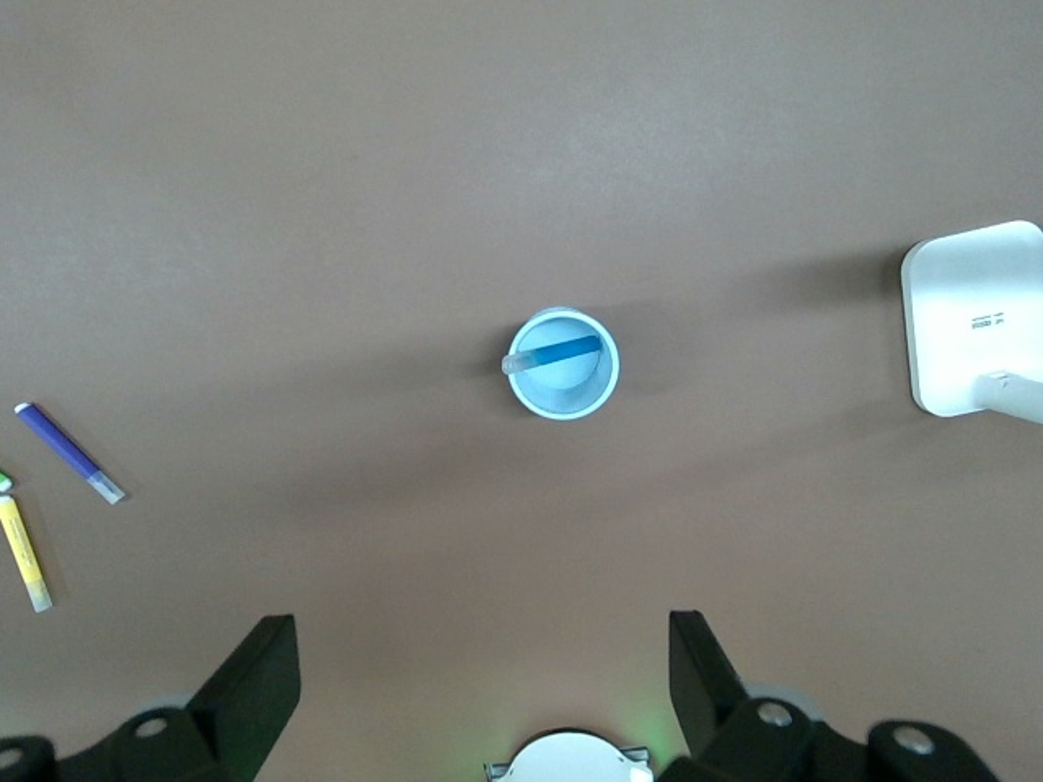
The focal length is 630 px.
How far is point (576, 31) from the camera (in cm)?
53.7
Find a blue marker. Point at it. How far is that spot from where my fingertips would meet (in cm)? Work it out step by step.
Where the fingertips would meet: at (483, 623), depth ≈ 16.4 cm
Blue marker: at (30, 414), depth ≈ 62.0 cm
Ahead = object depth - fingertip depth = 62.0 - 16.4 = 45.6 cm
Right of the fingertips ≈ -48.1 cm
Down from the fingertips ≈ -3.9 cm
Total distance = √(ahead² + right² + down²) = √(45.6² + (-48.1)² + (-3.9)²) = 66.4 cm
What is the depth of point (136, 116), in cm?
56.3
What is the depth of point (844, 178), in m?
0.56
